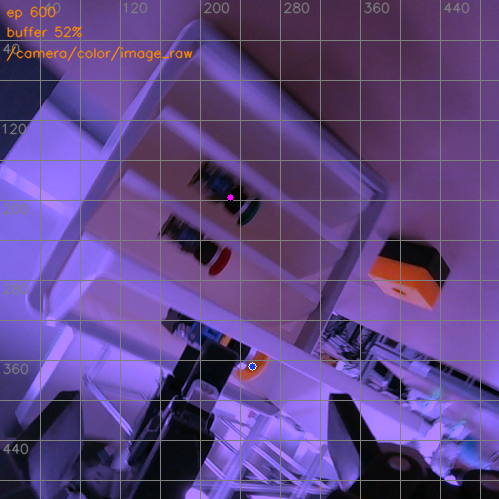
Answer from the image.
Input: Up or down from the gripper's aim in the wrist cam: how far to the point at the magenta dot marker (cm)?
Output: Up: 10.2 cm
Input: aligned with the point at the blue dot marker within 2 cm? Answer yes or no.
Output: No
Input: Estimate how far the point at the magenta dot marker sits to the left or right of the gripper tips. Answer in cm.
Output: Right: 0.9 cm
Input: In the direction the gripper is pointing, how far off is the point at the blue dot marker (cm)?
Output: 14.6 cm
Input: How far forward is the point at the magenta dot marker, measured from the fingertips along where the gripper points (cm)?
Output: 30.6 cm
